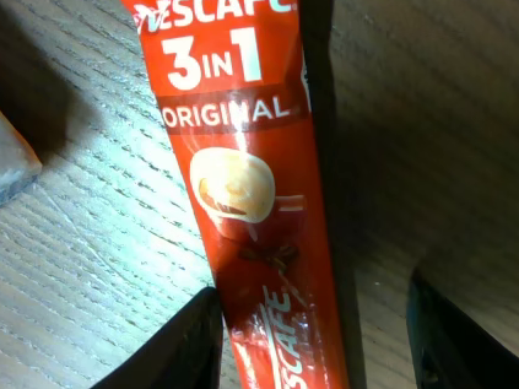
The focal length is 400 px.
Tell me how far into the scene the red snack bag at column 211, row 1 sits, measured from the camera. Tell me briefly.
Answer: 6.4 centimetres, roughly.
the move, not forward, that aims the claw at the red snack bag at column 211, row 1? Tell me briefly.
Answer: Roughly 1.5 centimetres to the left and 6.9 centimetres up.
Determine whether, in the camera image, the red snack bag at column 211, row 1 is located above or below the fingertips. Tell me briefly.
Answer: The red snack bag at column 211, row 1 appears above the fingertips in the camera image.
